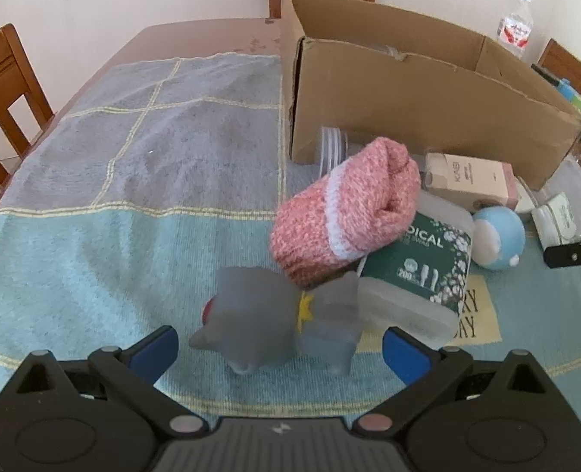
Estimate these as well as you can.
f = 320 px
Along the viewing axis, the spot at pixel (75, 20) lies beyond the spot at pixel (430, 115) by 619 millimeters.
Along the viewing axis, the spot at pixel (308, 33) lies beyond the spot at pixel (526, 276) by 138 millimeters.
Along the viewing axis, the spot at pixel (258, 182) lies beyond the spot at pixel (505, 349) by 69 millimeters.
